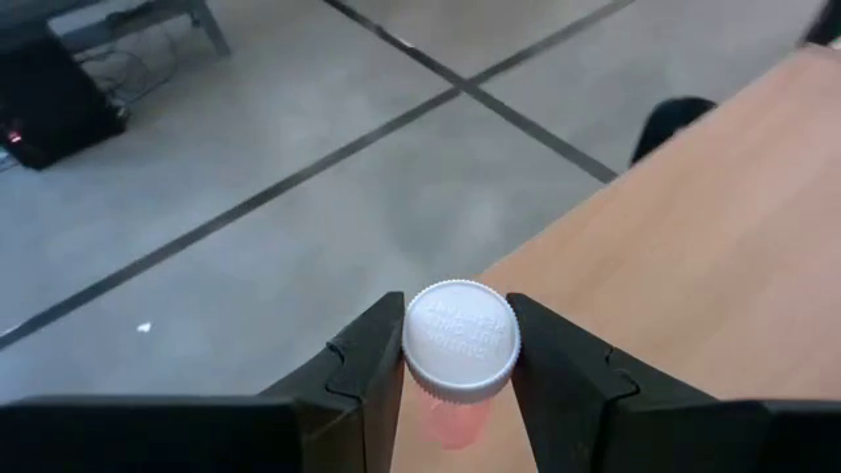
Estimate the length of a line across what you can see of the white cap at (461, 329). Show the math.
Real size ≈ 2.7 cm
Endpoints: (461, 280), (461, 402)
Size in pixels = 402 - 280 = 122 px
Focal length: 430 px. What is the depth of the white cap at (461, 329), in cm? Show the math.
Depth = focal length × real size / size in pixels = 430 × 2.7 / 122 = 9.5 cm
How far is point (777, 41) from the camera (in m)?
1.83
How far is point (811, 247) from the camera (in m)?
0.18
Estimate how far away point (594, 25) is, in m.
2.10
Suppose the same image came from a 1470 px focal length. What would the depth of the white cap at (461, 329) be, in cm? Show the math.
Depth = focal length × real size / size in pixels = 1470 × 2.7 / 122 = 32.5 cm
